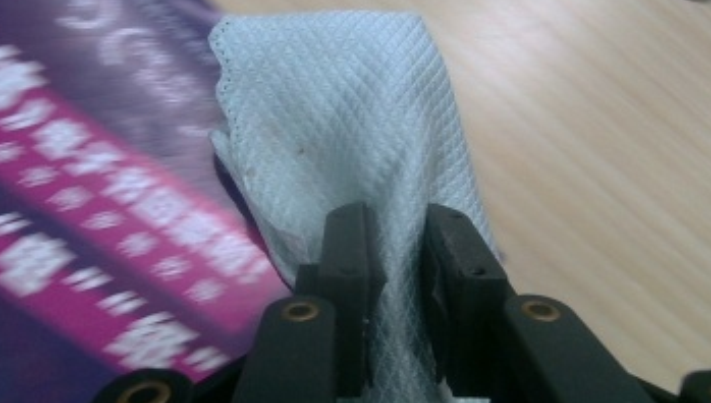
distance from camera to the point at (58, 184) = 11 cm
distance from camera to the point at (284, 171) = 10 cm
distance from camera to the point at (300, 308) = 7 cm
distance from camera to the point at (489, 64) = 17 cm
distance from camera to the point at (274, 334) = 6 cm
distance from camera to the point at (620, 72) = 18 cm
